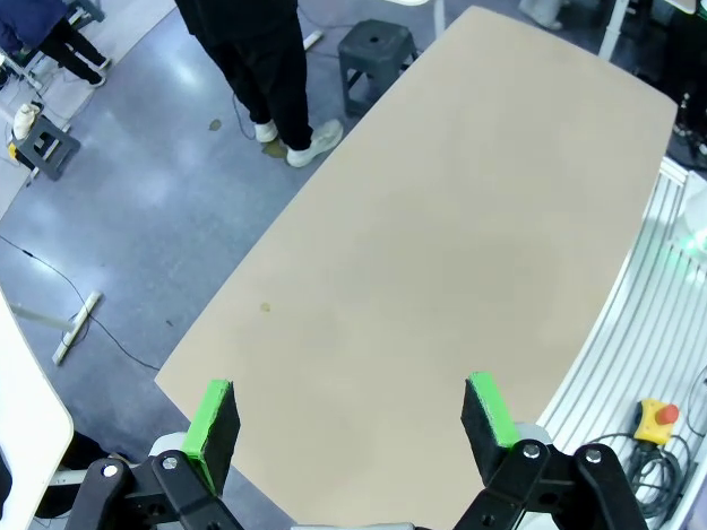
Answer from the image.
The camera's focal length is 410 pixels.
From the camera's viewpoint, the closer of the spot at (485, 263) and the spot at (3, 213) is the spot at (485, 263).
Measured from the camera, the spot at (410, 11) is 2.2 metres away.
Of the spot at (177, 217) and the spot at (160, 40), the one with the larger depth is the spot at (160, 40).
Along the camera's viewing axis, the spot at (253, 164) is 2.0 metres out.
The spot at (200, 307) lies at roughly 1.8 metres from the camera.
